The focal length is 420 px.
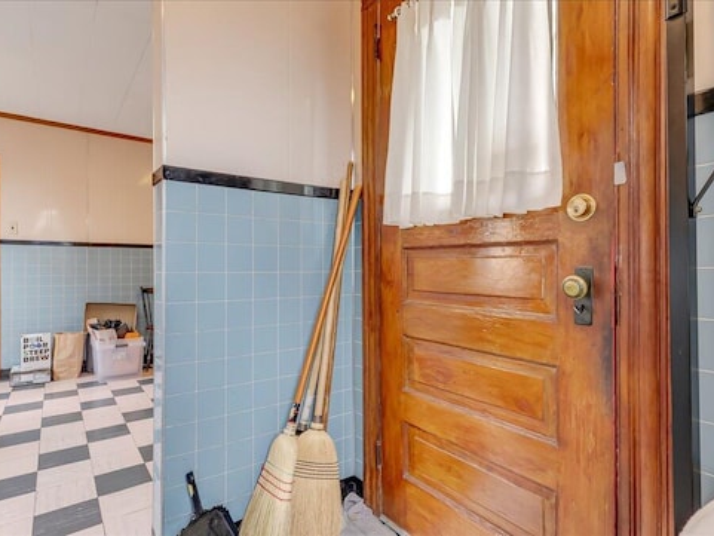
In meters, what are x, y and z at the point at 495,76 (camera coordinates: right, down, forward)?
(0.35, -0.48, 1.06)

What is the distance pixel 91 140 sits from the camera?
3.85 metres

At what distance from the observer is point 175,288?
50.6 inches

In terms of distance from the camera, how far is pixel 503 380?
112 cm

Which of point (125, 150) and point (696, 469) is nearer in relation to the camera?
point (696, 469)

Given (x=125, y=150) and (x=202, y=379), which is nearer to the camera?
(x=202, y=379)

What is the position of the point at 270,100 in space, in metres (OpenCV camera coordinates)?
(-0.31, -0.60, 1.49)

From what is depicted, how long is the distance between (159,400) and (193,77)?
1023 mm

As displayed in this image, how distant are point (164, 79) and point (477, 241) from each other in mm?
1067

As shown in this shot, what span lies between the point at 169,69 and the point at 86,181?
320cm

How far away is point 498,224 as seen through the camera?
1131 mm

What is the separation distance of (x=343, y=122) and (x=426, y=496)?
4.46 ft

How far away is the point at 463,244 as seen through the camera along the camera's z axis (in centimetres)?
122

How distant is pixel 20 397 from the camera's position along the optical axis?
9.74 ft

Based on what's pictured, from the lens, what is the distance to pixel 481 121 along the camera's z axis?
1.09m

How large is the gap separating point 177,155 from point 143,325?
3.39 m

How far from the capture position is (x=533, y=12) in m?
0.99

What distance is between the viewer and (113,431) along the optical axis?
2.37 m

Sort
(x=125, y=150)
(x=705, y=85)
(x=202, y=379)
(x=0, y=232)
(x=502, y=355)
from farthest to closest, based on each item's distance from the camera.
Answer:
(x=125, y=150), (x=0, y=232), (x=202, y=379), (x=502, y=355), (x=705, y=85)

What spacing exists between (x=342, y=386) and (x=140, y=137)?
3.66m

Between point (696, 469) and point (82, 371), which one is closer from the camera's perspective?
point (696, 469)

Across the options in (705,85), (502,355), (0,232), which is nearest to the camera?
(705,85)

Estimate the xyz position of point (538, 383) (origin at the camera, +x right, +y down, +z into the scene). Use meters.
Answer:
(0.45, 0.29, 1.05)
